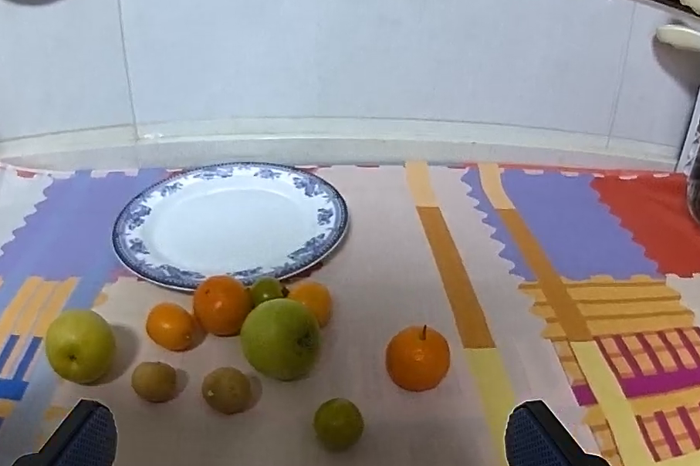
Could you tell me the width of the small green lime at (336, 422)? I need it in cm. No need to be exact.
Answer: 3
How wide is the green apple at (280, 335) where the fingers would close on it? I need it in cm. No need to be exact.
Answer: 5
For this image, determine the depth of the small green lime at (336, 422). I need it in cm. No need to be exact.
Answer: 25
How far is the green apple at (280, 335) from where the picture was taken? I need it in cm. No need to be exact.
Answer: 28
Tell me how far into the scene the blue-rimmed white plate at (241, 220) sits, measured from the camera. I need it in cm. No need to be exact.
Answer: 45
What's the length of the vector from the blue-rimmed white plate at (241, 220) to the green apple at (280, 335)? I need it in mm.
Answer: 198
